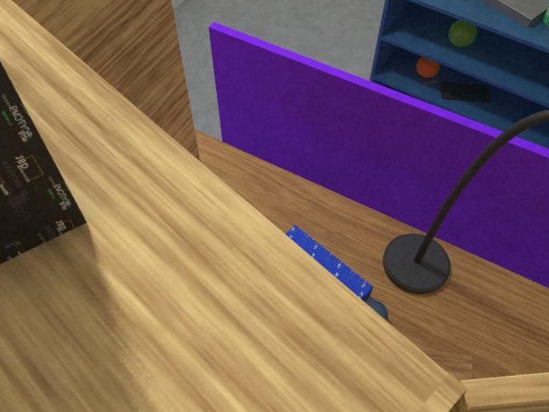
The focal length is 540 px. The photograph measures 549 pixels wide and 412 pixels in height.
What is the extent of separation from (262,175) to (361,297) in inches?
14.00

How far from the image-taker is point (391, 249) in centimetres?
103.3

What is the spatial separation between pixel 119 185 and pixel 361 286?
702 millimetres

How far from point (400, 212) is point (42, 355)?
1069 mm

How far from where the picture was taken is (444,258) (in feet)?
3.353

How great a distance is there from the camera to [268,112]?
1234 millimetres

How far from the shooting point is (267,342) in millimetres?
271

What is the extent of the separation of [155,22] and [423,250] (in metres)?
0.593

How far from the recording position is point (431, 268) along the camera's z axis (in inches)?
39.73

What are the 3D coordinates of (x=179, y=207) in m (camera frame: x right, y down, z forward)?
(-0.056, 0.001, 0.319)

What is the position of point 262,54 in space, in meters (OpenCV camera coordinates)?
(-0.024, -0.309, 1.105)

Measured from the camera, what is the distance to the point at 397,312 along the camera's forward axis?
3.210ft

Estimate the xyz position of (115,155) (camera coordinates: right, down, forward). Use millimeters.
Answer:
(-100, -32, 341)

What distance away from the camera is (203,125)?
7.803 feet

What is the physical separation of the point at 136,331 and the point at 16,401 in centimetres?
6.3

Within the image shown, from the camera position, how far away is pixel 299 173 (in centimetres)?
134.7

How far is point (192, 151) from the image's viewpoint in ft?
3.208
